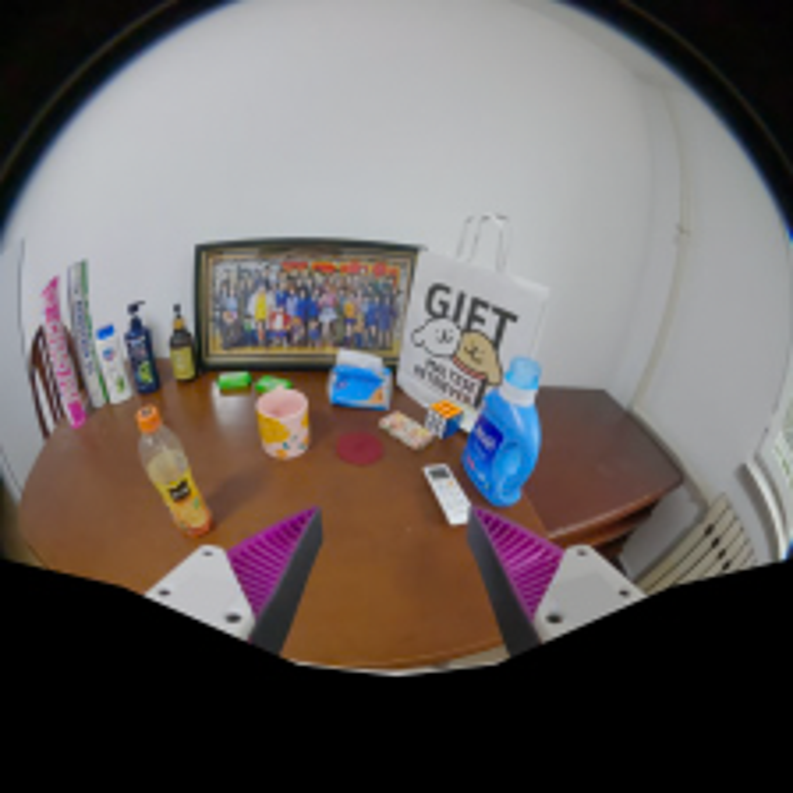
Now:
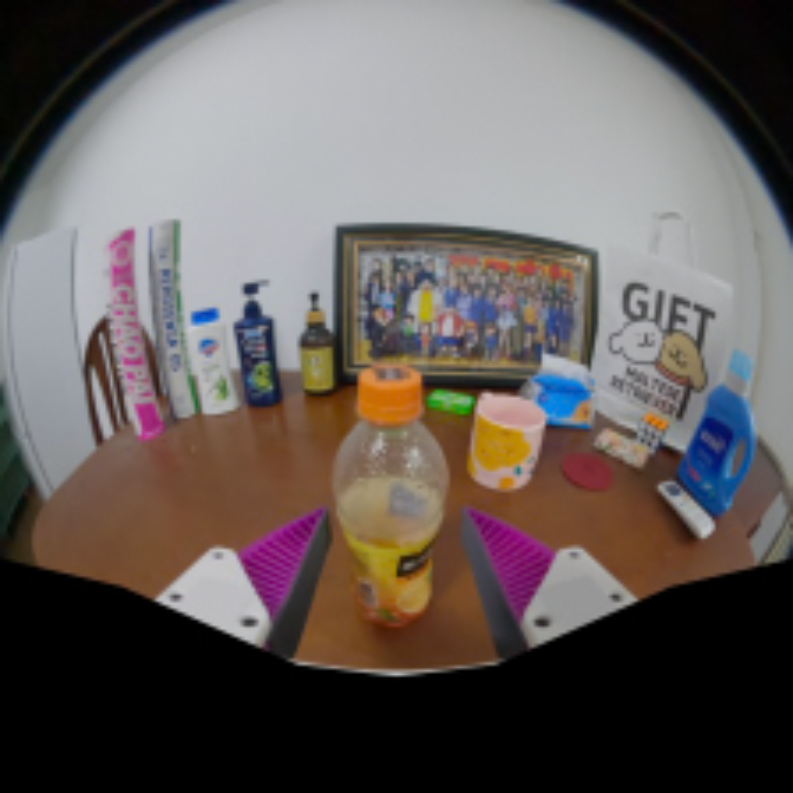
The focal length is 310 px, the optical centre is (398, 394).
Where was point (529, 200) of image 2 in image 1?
[364, 203]
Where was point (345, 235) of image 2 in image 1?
[202, 251]
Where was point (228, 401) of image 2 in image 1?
[125, 392]
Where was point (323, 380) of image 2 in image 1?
[186, 371]
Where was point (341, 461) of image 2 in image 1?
[140, 447]
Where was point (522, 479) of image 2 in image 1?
[292, 452]
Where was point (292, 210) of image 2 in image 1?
[169, 228]
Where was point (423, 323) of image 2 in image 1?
[258, 321]
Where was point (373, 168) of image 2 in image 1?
[230, 187]
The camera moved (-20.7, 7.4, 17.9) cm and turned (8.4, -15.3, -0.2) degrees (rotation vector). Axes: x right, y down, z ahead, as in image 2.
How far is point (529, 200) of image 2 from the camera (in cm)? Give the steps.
Match in image 1: (364, 203)
Lens distortion: too large to triangulate
Depth by eye ≈ 58.6 cm
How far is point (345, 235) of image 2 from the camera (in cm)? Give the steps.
Match in image 1: (202, 251)
Lens distortion: too large to triangulate
Depth by eye ≈ 59.0 cm
